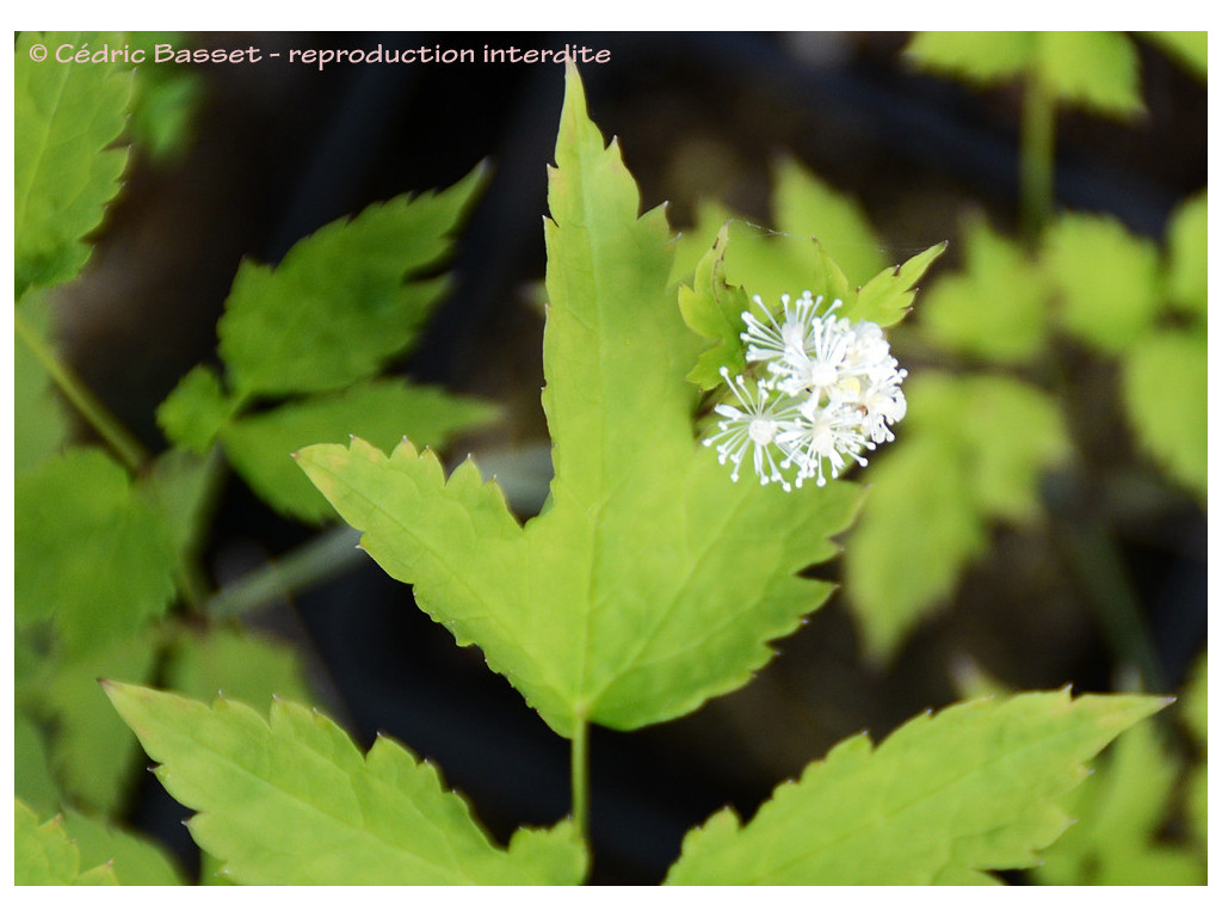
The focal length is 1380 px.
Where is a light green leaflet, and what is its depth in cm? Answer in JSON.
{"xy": [616, 505], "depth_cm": 14.0}
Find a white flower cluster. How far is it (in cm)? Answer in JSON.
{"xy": [809, 395], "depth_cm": 13.9}
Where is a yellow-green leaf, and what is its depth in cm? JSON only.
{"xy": [919, 800], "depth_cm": 14.8}
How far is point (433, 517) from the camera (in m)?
0.137
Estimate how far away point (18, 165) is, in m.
0.157
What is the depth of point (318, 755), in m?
0.143
